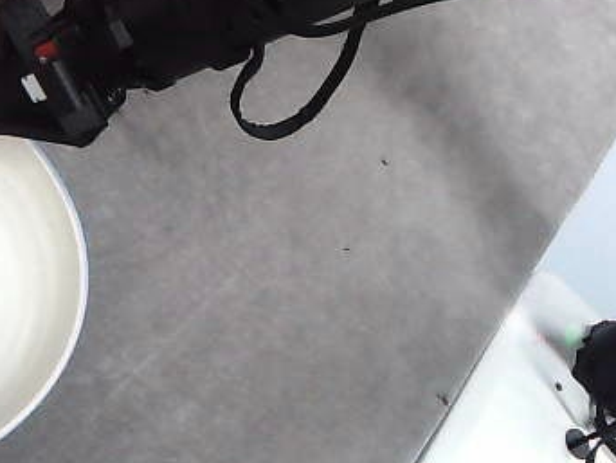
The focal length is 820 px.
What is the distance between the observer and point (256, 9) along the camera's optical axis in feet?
1.031

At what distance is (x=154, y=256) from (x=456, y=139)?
10.47 inches

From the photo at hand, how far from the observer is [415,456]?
1.475ft

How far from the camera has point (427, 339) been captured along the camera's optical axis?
494mm

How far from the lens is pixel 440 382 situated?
0.484 metres

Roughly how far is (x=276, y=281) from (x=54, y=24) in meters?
0.185

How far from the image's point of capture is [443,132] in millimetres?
591

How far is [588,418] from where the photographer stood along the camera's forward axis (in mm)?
528

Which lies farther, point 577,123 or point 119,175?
point 577,123

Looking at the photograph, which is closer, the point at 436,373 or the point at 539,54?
the point at 436,373

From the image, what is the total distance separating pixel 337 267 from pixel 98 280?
0.148 metres

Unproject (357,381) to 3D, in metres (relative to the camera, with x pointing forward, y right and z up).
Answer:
(0.453, 0.028, -0.083)

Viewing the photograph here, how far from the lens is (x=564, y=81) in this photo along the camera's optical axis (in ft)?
2.305

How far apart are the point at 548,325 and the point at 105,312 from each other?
30.5 cm

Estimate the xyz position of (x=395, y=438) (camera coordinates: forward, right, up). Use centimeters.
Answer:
(44.9, 4.9, -11.5)

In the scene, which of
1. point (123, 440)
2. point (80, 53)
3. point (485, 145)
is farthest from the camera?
point (485, 145)

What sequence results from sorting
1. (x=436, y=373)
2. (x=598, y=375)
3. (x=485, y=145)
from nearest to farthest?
(x=436, y=373) < (x=598, y=375) < (x=485, y=145)

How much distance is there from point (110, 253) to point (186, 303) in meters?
0.046

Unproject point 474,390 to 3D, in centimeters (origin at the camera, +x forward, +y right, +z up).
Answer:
(49.4, 10.1, -9.6)

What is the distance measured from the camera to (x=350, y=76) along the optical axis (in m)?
0.566

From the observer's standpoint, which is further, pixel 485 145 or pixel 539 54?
pixel 539 54

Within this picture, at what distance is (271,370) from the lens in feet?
1.399

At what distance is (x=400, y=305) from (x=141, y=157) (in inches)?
6.97
